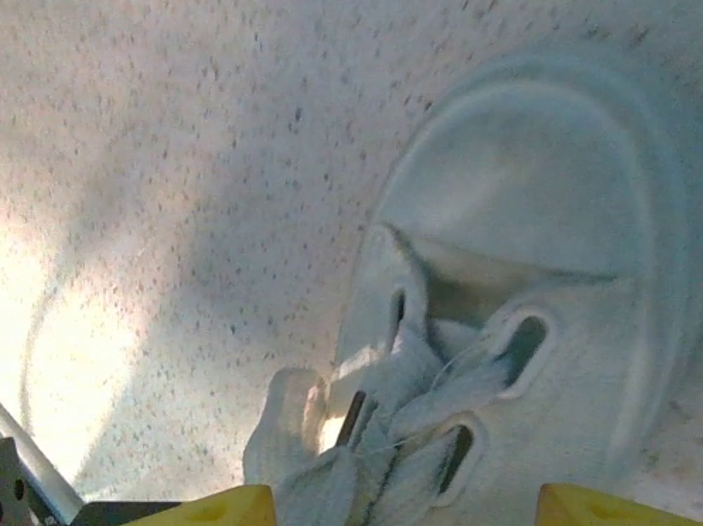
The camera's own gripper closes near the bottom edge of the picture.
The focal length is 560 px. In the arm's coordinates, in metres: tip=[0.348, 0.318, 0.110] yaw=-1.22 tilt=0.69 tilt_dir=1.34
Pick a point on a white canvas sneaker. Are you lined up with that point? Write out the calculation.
White canvas sneaker: at (541, 255)
Where the gripper would land, going straight down: (506, 441)
Error right in the picture ≈ 0.006 m
Error up in the picture ≈ 0.043 m
Picture right, in the arm's axes = (cos(yaw), sin(yaw)) = (cos(-1.22), sin(-1.22)) = (0.344, -0.939)
Picture up, in the arm's axes = (-sin(yaw), cos(yaw)) = (0.939, 0.344)
Move = error right × picture right + error up × picture up = 0.006 × (0.344, -0.939) + 0.043 × (0.939, 0.344) = (0.042, 0.009) m
Target = tip + move = (0.348, 0.318) + (0.042, 0.009) = (0.390, 0.327) m
Length of the move = √(0.042² + 0.009²) = 0.043 m
Lined up (within 0.02 m)? 0.043 ≥ 0.02, so no
